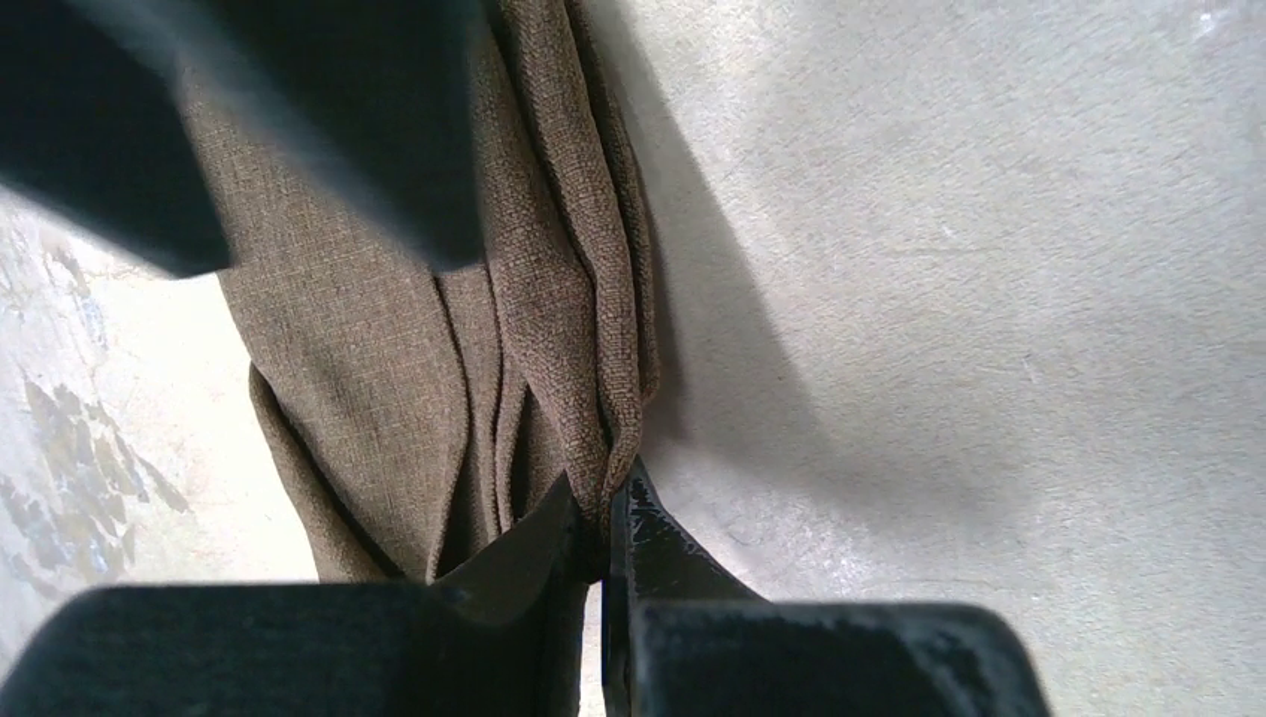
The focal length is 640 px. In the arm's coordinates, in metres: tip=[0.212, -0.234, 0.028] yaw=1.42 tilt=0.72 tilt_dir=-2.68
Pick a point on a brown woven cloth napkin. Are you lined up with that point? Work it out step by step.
Brown woven cloth napkin: pixel (450, 387)
Where the gripper would land if it went straight down: (643, 446)
Error right in the picture ≈ -0.050 m
Error up in the picture ≈ 0.013 m
Picture right, in the arm's axes = (cos(yaw), sin(yaw)) = (cos(1.42), sin(1.42)) = (0.150, 0.989)
Picture up, in the arm's axes = (-sin(yaw), cos(yaw)) = (-0.989, 0.150)
Move = error right × picture right + error up × picture up = -0.050 × (0.150, 0.989) + 0.013 × (-0.989, 0.150) = (-0.020, -0.048) m
Target = tip + move = (0.212, -0.234) + (-0.020, -0.048) = (0.192, -0.282) m
Length of the move = √((-0.020)² + (-0.048)²) = 0.052 m
Lined up (within 0.02 m)? 0.052 ≥ 0.02, so no
